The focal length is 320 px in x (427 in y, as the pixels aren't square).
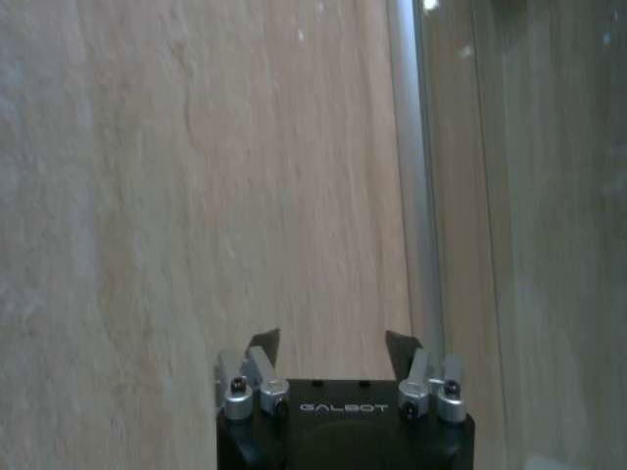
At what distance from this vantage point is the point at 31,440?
172mm

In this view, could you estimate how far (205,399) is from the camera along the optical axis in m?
0.25

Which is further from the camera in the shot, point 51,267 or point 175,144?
point 175,144

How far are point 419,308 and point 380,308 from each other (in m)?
0.09

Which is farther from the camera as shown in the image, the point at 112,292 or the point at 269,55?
the point at 269,55

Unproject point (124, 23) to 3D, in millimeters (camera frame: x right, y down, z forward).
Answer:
(-131, -108, 212)

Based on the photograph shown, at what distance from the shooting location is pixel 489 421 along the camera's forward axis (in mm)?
468

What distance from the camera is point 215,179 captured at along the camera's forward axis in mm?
259

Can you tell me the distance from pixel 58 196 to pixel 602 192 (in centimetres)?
51.9

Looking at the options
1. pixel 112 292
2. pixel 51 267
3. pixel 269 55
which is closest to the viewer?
pixel 51 267

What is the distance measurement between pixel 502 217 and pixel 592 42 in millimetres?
177

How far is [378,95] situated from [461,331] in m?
0.29

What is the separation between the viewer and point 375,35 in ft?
1.52

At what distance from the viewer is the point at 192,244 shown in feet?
0.80

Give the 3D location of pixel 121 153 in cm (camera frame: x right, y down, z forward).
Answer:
(-13.1, -4.2, 20.8)

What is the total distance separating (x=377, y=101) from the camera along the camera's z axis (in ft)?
1.51

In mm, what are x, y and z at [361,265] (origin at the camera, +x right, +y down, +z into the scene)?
(54, 26, 414)

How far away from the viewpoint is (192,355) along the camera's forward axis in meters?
0.24

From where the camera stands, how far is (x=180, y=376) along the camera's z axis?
233 millimetres

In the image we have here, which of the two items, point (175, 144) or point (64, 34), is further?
point (175, 144)

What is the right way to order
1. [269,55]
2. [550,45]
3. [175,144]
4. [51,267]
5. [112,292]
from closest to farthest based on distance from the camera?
[51,267] < [112,292] < [175,144] < [269,55] < [550,45]

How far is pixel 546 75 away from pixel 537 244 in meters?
0.16

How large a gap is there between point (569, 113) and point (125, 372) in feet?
1.64
